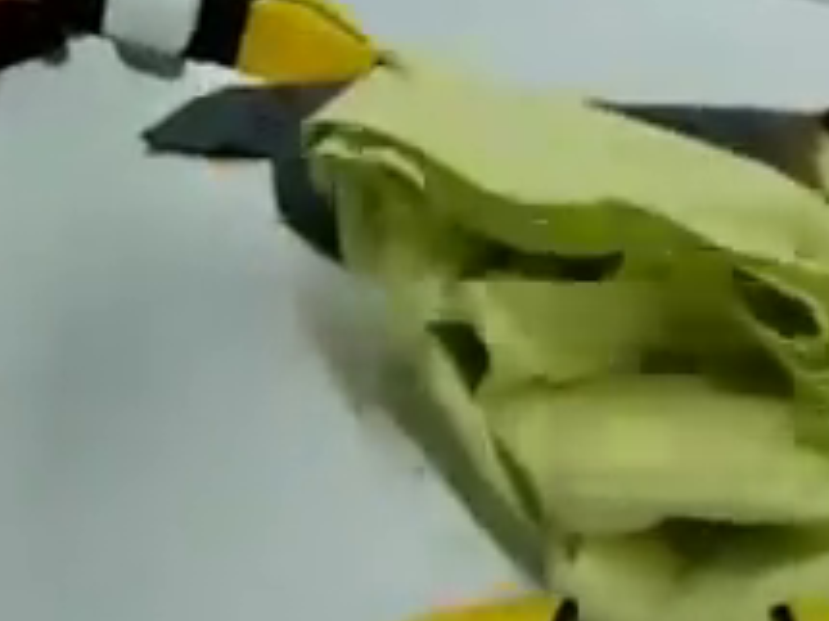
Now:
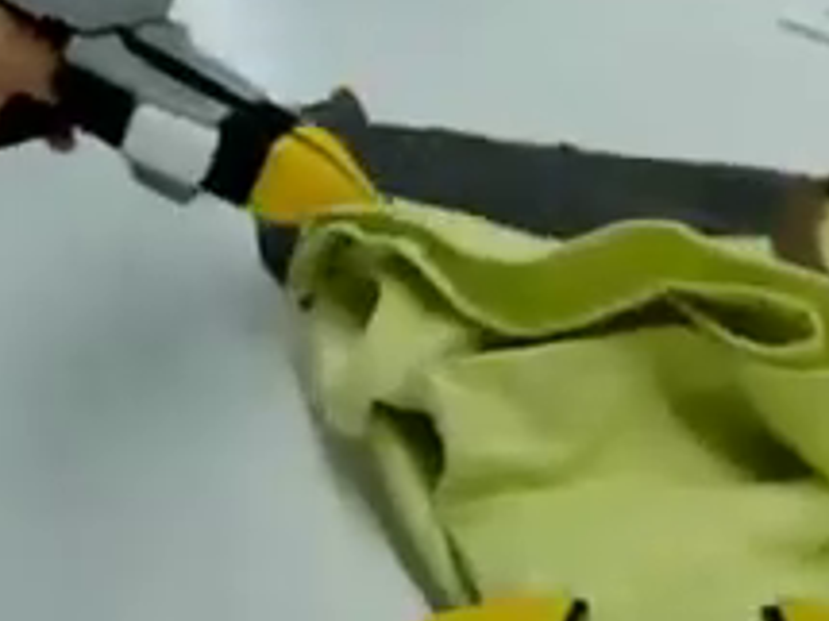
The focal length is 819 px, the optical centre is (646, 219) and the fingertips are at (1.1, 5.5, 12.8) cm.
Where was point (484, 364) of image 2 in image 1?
[493, 285]
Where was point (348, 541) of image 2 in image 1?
[375, 460]
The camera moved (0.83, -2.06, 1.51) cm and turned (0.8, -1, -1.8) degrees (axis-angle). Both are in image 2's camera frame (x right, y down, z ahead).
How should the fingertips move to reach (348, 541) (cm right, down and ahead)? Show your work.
Same point in image 1: (375, 460)
Lens distortion: too large to triangulate
Depth by eye: about 20.9 cm
Right of the camera: about -8.4 cm
Down from the camera: about 9.2 cm
From the fingertips = (right, down, depth) - fingertips = (-8.4, 9.2, 20.9) - (1.1, 5.5, 12.8) = (-9.5, 3.7, 8.1) cm
Between the fingers? no
